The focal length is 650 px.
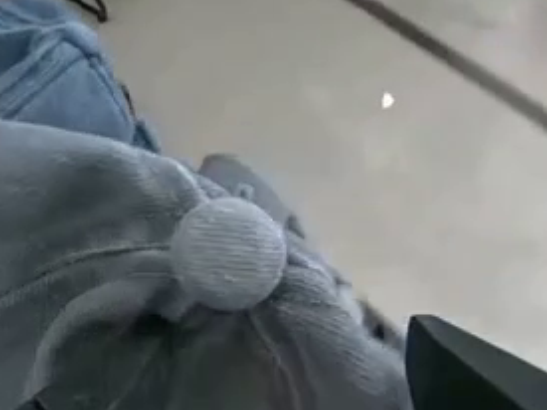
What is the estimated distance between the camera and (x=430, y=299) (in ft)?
4.866

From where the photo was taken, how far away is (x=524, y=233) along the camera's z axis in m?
1.605

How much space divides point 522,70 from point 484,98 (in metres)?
0.186

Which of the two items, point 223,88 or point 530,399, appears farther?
point 223,88

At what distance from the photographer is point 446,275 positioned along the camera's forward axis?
1.524 m

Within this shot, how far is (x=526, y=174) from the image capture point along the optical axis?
1.725m

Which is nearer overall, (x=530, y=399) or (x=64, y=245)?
(x=530, y=399)

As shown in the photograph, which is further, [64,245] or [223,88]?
[223,88]

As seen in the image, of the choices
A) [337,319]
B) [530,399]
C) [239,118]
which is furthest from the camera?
[239,118]

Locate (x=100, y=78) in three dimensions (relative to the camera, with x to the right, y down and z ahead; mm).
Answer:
(-59, -43, 216)

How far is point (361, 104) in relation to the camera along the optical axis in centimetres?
187.6

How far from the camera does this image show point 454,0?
85.98 inches

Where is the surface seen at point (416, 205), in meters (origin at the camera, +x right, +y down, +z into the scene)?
(0.358, 0.004, 1.649)

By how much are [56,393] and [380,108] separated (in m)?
1.846

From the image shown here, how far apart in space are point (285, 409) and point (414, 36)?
2.091 m

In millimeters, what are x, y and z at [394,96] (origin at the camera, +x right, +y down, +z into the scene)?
(347, -311, 1897)

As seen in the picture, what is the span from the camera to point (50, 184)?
0.112m

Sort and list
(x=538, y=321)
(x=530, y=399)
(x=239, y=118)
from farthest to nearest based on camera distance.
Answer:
(x=239, y=118) → (x=538, y=321) → (x=530, y=399)

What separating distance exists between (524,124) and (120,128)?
5.917ft

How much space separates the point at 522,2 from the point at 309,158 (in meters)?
0.997

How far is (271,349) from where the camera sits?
3.82 inches

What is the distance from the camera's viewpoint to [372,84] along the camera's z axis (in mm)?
1925

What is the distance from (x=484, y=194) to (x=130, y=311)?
5.512ft
